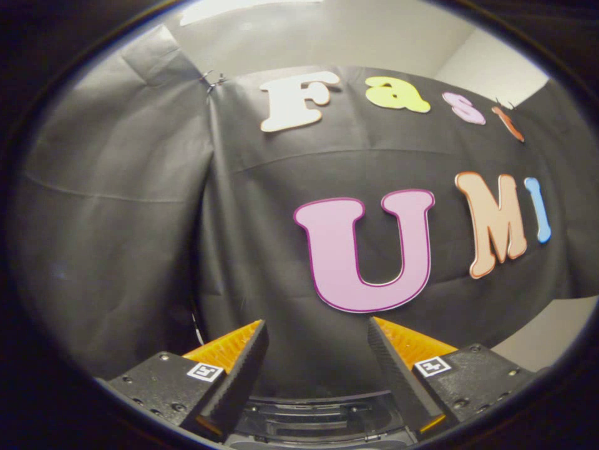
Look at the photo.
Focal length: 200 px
1. What's the camera depth reading for the spot at [328, 373] in mm? Just the number.
365
2. In this picture, how far from the camera is the spot at [279, 156] in mm? Just the number.
479
3. What is the depth value of the spot at [337, 223] in mm? Just the number.
426
4. Could you work out the distance between the spot at [417, 125] and the spot at [328, 373] in mm? Just the number.
806
5. For the log: distance between the spot at [452, 185] and the spot at [279, 156] in mm? Just the number.
445
6. What's the distance to the spot at [465, 307] from the camera position in mm? Just the number.
344
7. What's the camera's distance to the spot at [452, 185] in mm? Just the number.
402
